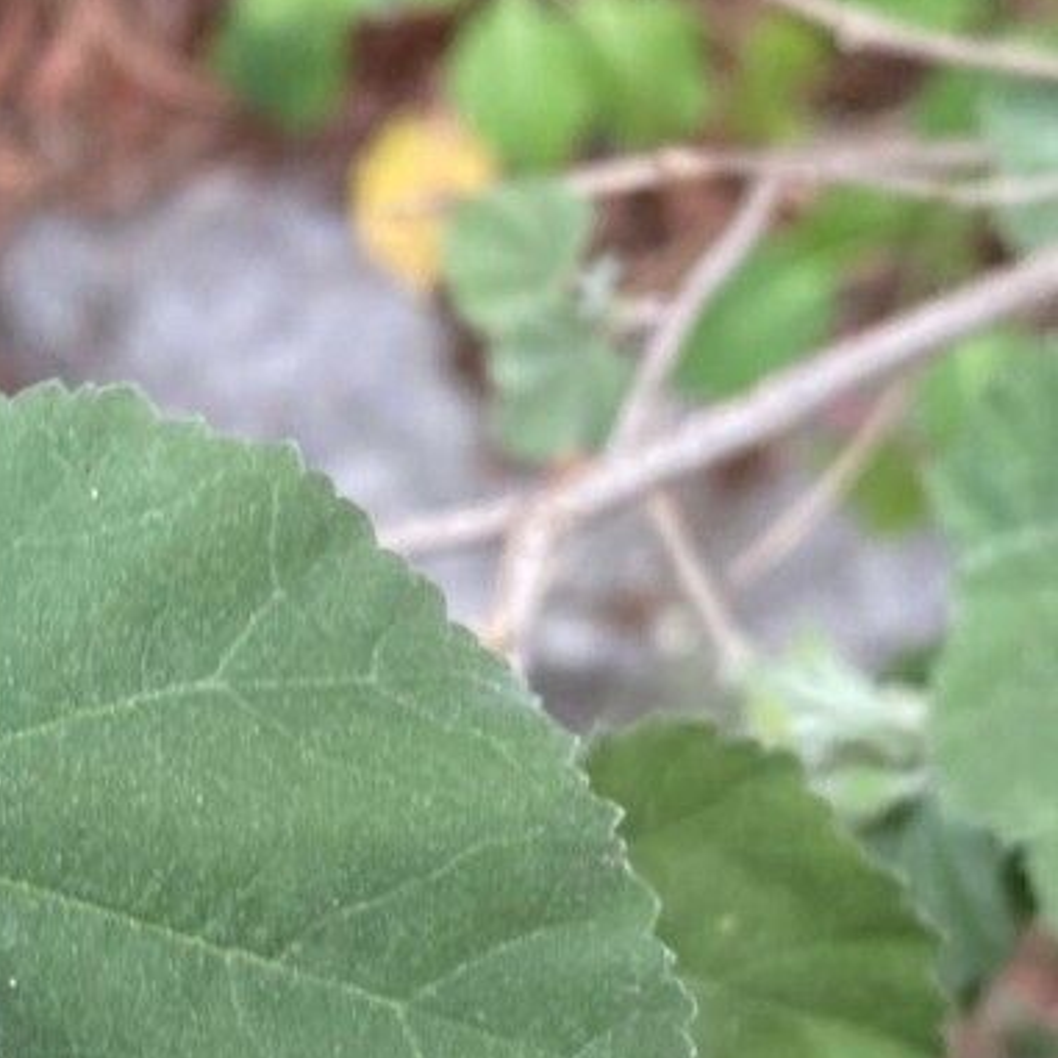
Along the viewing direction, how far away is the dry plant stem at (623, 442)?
about 25.6 cm
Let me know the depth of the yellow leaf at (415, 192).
about 40.7 cm
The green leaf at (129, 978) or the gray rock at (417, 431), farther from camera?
the gray rock
